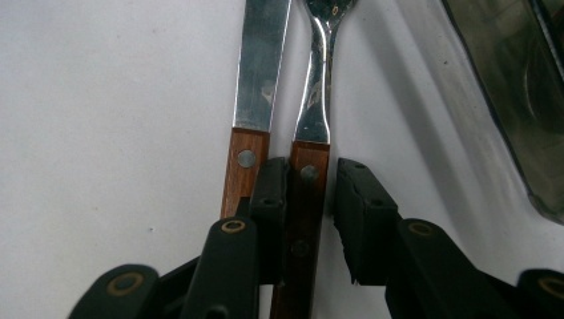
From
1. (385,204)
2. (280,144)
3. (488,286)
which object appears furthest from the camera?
(280,144)

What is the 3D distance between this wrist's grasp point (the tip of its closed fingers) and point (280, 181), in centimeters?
3.6

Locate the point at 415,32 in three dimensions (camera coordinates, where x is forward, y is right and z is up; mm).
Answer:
(101, 47, 45)

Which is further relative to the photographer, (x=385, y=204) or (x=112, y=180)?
(x=112, y=180)

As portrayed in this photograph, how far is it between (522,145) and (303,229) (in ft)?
0.267

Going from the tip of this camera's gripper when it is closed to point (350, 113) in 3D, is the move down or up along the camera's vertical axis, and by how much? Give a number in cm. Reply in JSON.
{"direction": "up", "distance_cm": 2.3}

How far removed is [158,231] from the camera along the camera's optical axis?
0.351 ft

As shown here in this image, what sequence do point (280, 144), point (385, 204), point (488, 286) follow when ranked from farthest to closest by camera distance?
point (280, 144)
point (385, 204)
point (488, 286)

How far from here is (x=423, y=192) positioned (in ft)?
0.355

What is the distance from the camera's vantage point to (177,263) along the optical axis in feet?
0.357

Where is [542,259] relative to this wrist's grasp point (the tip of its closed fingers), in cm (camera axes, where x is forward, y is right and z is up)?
(0.1, 9.4, -3.3)

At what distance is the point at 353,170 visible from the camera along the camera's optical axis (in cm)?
8.3

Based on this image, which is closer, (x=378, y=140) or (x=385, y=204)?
(x=385, y=204)

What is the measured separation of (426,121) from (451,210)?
1.40 inches

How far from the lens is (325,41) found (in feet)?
0.325

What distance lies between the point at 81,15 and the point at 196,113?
50 millimetres

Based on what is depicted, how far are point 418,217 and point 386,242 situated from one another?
49 mm

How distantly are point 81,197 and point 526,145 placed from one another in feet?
0.516

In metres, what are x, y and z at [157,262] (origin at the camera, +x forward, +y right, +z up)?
(0.108, -0.047, -0.039)

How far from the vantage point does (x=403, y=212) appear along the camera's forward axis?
10.9 centimetres

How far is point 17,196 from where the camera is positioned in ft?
0.342

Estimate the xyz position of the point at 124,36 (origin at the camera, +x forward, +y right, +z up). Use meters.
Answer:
(0.098, -0.054, 0.042)

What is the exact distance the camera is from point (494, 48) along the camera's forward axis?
0.092 meters

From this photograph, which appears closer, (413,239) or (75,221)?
(413,239)

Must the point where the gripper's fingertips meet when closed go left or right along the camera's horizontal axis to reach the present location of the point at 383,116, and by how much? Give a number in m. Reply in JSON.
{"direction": "right", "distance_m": 0.028}

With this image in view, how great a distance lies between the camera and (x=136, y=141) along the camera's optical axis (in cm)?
10.3

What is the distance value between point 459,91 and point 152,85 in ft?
0.359
